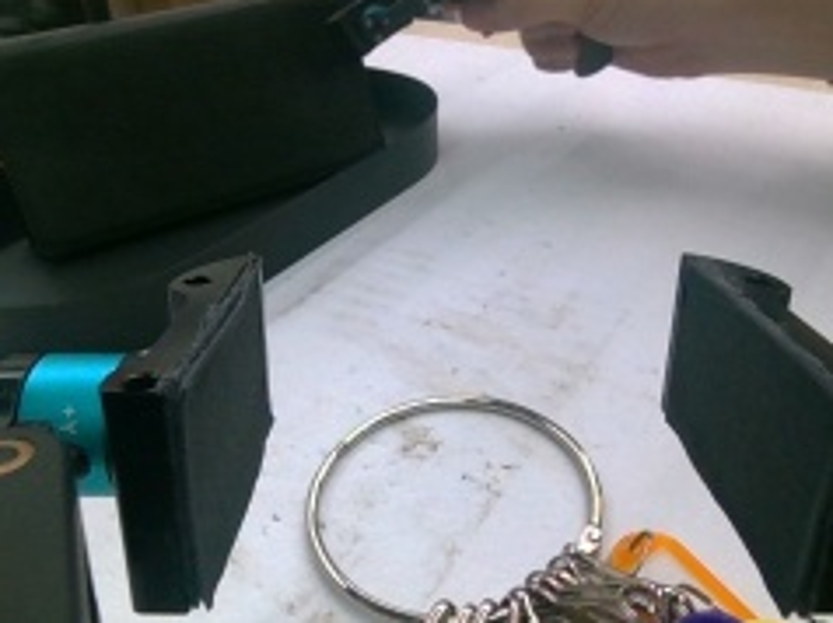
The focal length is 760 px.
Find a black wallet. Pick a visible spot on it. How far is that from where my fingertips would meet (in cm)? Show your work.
Where the fingertips would meet: pixel (467, 354), depth ≈ 11.4 cm
Black wallet: pixel (173, 113), depth ≈ 38.0 cm
Ahead = object depth - fingertip depth = 38.0 - 11.4 = 26.6 cm
Right of the fingertips ≈ -12.5 cm
Down from the fingertips ≈ -10.3 cm
Distance = sqrt(ahead^2 + right^2 + down^2) = sqrt(26.6^2 + (-12.5)^2 + (-10.3)^2) = 31.1 cm
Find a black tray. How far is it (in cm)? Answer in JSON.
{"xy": [8, 309], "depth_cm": 27.1}
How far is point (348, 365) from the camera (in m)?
0.281
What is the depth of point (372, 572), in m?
0.207
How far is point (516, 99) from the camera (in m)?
0.508
